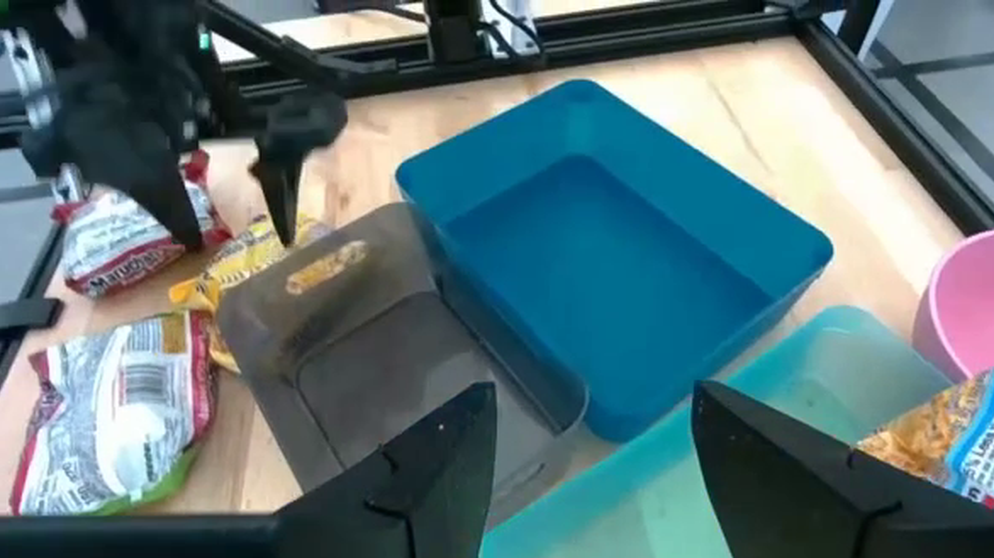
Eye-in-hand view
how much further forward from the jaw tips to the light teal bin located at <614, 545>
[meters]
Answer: Along the gripper's pointing direction, the light teal bin located at <614, 545> lies ahead of the fingertips by 0.140 meters.
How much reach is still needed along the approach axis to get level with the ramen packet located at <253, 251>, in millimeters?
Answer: Ignoring sideways offset, the ramen packet located at <253, 251> is ahead of the fingertips along the approach axis by 273 millimeters.
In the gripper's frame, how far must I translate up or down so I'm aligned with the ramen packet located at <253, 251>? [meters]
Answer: The gripper's vertical error to the ramen packet located at <253, 251>, expressed in its own frame, is 0.041 meters down.
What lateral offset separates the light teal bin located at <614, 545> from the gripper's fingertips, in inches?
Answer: In the left-right direction, the light teal bin located at <614, 545> is displaced from the claw by 1.2 inches right.
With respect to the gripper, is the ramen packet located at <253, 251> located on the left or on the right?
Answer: The ramen packet located at <253, 251> is positioned to the gripper's left.
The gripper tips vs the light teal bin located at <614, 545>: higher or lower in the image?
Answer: In the image, the gripper tips appear higher than the light teal bin located at <614, 545>.
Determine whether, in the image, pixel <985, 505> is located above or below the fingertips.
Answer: Pixel <985, 505> appears below the fingertips in the image.
